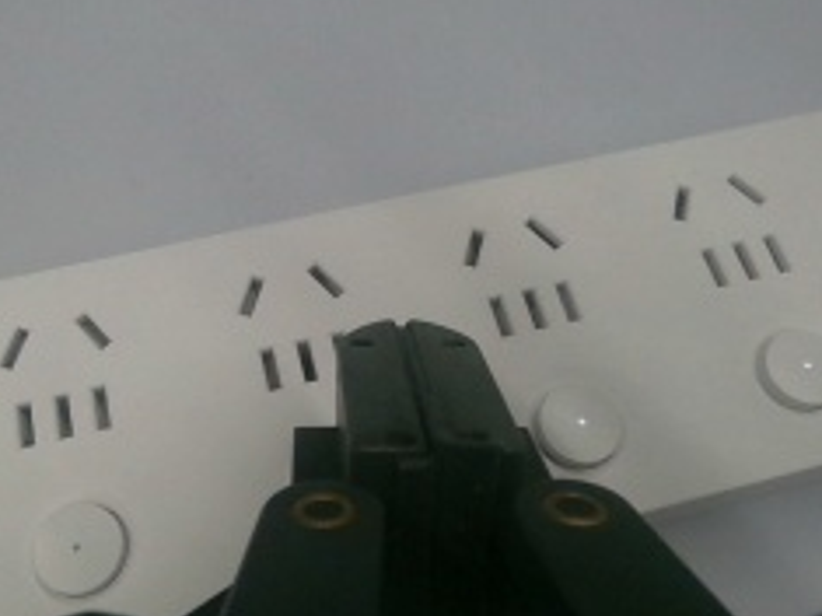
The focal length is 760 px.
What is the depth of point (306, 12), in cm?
19.7
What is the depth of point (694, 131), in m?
0.18
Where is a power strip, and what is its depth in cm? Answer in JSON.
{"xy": [729, 295], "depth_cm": 13.6}
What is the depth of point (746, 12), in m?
0.20
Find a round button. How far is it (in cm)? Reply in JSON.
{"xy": [78, 537], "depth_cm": 11.7}
